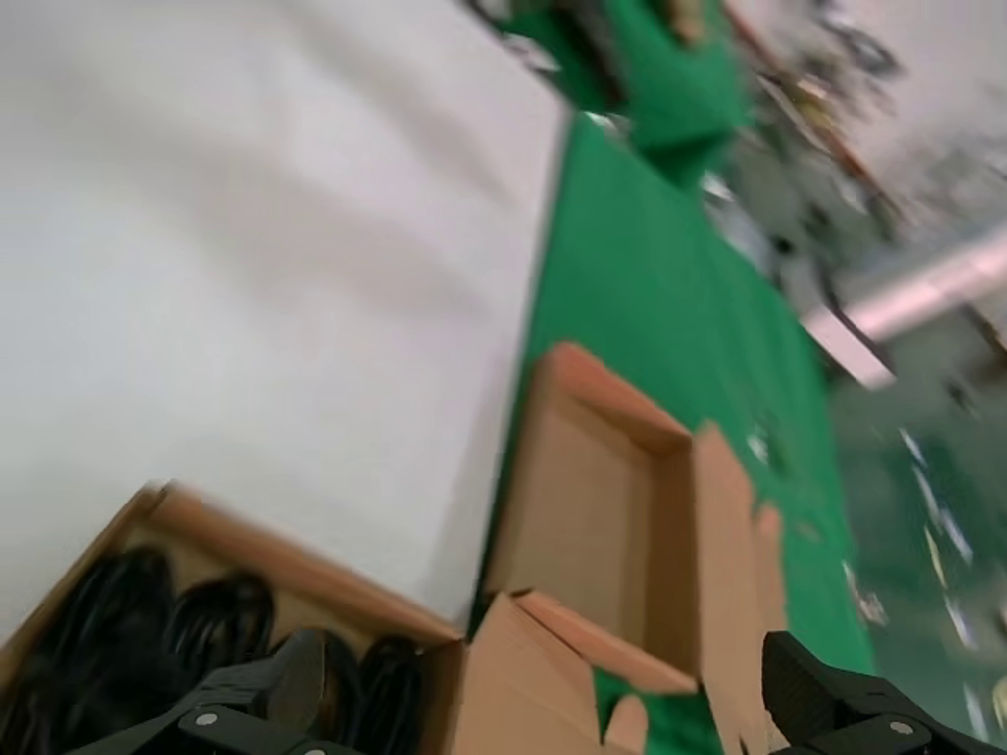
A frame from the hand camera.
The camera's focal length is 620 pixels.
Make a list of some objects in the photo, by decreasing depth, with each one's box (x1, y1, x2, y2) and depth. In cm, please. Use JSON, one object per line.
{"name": "open cardboard box", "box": [485, 343, 785, 755], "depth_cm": 57.9}
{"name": "open cardboard box", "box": [0, 484, 647, 755], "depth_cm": 38.5}
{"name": "coiled black cable", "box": [0, 547, 422, 755], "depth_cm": 25.3}

